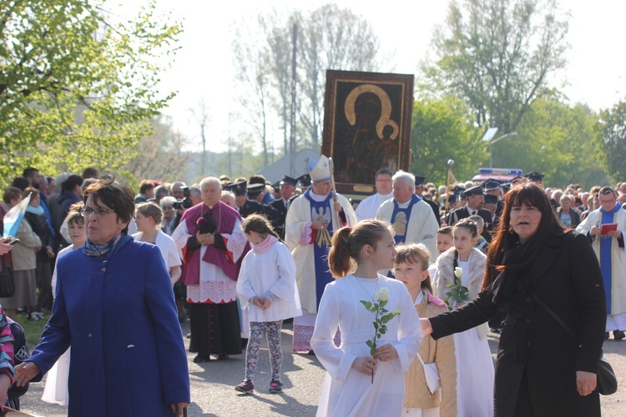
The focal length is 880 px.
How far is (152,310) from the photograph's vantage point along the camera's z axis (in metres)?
4.27

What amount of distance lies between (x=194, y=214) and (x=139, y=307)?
636 centimetres

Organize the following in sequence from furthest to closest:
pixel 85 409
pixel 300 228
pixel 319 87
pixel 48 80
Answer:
pixel 319 87, pixel 48 80, pixel 300 228, pixel 85 409

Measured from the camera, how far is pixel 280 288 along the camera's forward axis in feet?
29.3

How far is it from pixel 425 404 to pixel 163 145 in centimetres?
4397

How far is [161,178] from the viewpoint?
130 ft

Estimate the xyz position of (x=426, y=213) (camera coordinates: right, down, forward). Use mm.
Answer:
(1416, 57, 10875)

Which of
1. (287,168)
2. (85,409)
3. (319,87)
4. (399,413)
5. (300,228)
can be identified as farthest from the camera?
(319,87)

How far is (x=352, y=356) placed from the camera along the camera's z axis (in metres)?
4.88

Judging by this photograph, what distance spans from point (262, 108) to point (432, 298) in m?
43.2

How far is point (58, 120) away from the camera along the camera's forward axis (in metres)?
18.1

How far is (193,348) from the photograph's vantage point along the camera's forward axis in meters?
10.5

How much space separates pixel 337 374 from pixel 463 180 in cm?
4894

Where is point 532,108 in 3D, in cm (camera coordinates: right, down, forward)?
(1376, -626, 5497)

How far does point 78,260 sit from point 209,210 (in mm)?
6177

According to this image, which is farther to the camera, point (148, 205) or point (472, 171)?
point (472, 171)

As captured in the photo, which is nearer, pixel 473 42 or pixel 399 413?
pixel 399 413

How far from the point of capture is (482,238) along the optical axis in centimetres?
1012

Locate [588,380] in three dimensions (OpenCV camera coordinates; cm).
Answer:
(135, 84, 429)

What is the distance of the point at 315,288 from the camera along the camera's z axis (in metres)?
11.2

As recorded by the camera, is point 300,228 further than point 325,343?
Yes

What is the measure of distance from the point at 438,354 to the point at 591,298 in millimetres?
1962

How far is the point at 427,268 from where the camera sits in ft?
21.2
